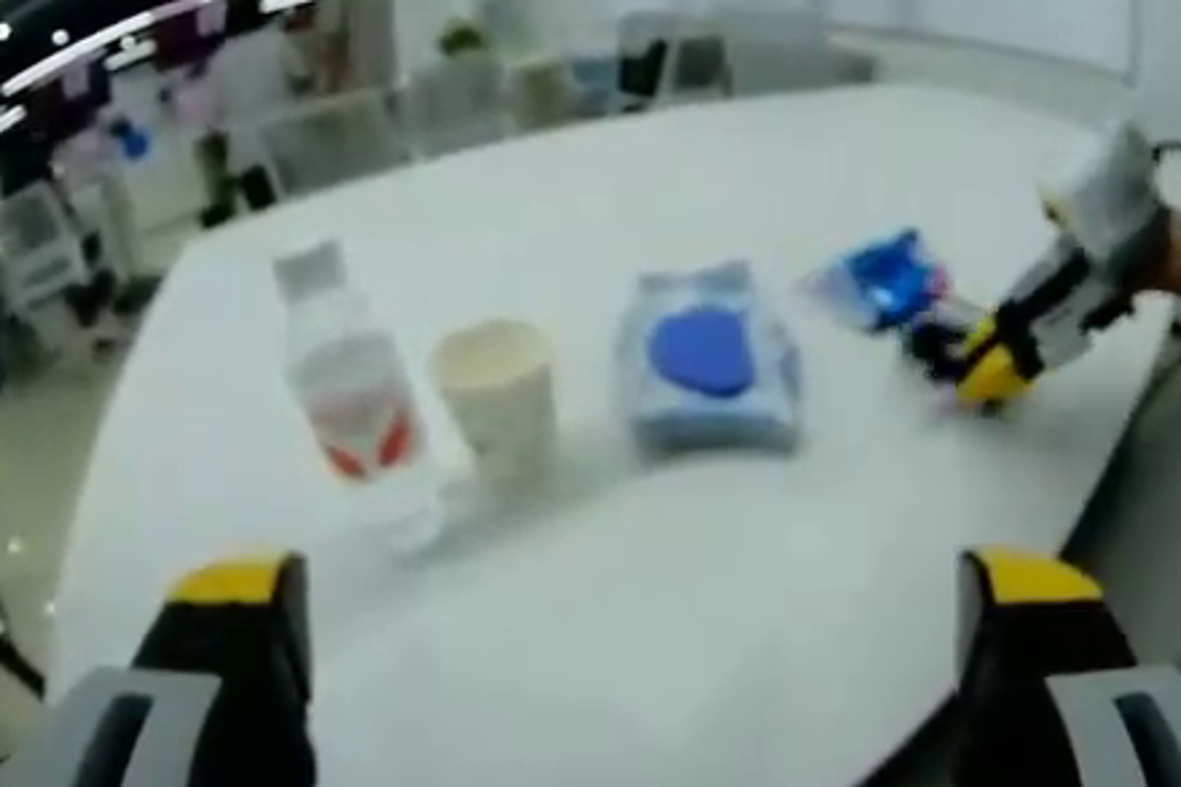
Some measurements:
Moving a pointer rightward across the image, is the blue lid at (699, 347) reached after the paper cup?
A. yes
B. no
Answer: A. yes
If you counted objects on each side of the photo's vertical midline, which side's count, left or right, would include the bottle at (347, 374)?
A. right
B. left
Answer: B. left
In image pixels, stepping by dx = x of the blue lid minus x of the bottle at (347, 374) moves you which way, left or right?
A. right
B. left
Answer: A. right
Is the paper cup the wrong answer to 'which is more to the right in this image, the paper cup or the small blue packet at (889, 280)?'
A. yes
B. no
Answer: A. yes
